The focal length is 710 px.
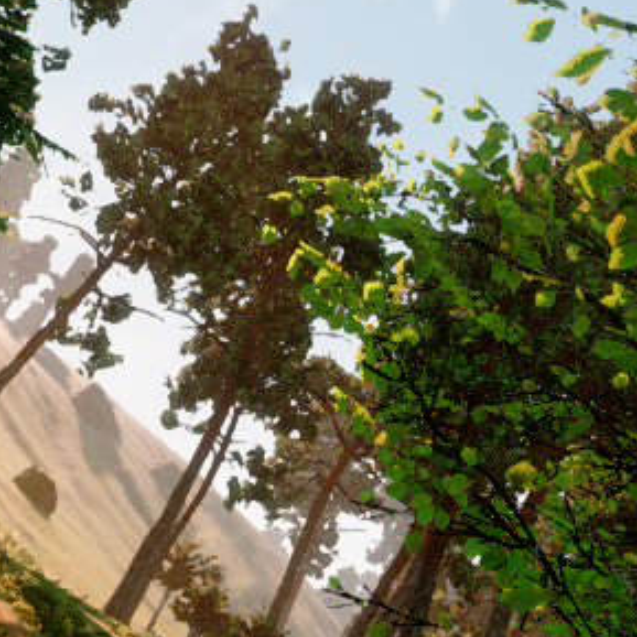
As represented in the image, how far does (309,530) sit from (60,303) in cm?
2361

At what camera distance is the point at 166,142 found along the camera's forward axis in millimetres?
26705

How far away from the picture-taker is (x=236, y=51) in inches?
1223

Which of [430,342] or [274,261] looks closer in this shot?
[430,342]

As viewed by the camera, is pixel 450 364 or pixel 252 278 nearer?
pixel 450 364

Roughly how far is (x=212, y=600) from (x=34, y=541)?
37.6 ft

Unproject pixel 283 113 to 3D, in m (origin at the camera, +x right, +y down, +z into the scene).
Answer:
(-2.02, -9.49, 34.72)

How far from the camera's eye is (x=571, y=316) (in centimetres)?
2214

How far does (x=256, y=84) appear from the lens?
30347 millimetres

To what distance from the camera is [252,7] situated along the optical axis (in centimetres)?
3174

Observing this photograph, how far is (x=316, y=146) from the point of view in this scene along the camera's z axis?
119 ft

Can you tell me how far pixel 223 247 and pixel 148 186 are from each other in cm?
357

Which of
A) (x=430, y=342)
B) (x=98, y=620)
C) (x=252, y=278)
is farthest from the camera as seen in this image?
(x=252, y=278)

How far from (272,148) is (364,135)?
1145 centimetres

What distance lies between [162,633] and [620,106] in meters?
54.7

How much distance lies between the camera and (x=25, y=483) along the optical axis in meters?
49.7

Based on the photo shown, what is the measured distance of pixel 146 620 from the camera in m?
51.4

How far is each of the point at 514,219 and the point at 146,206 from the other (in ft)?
64.1

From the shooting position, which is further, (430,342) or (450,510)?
(430,342)

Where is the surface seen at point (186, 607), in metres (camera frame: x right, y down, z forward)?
(-7.87, 17.07, 39.38)

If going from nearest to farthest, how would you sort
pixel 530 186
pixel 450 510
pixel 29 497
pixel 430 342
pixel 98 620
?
pixel 530 186 → pixel 98 620 → pixel 450 510 → pixel 430 342 → pixel 29 497

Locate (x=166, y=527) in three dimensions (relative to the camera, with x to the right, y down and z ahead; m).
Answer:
(-6.56, 8.95, 28.68)

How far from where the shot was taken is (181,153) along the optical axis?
27420 mm
